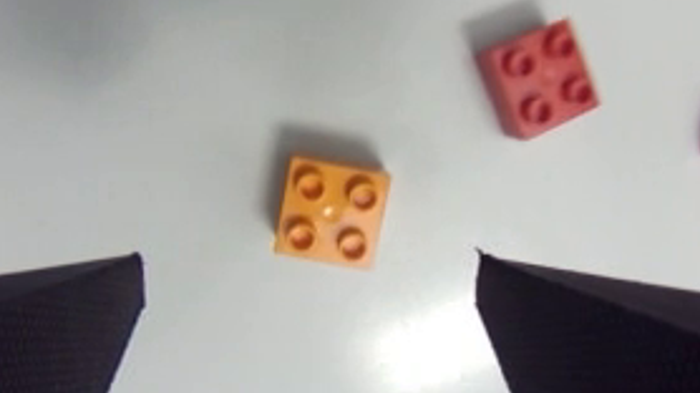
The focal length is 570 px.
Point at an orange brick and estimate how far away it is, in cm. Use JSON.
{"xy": [331, 212], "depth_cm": 17.5}
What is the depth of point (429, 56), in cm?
19.2
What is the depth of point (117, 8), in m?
0.19
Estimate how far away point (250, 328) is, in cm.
19.6
